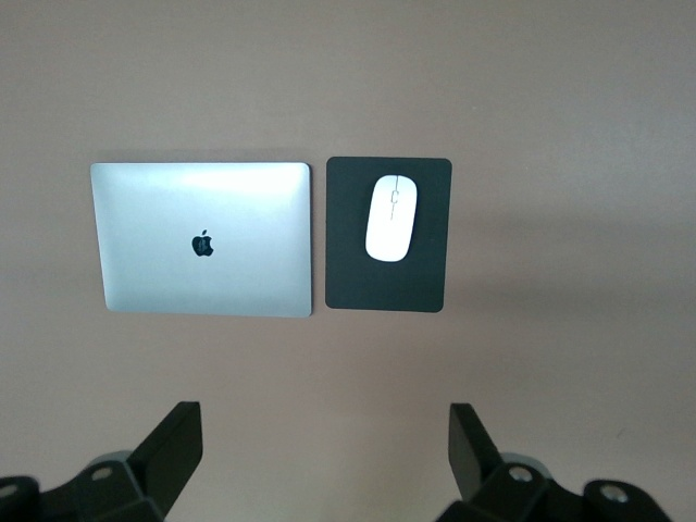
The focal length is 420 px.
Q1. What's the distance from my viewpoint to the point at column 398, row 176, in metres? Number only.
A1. 0.544

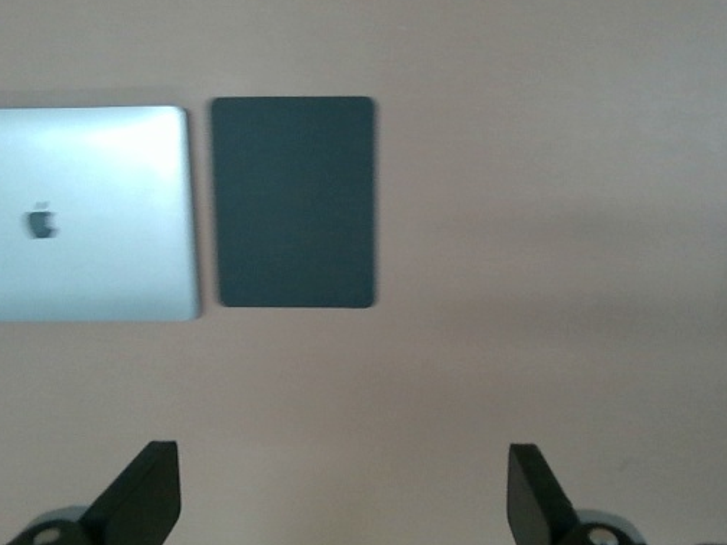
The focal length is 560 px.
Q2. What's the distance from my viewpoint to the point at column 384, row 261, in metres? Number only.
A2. 0.561

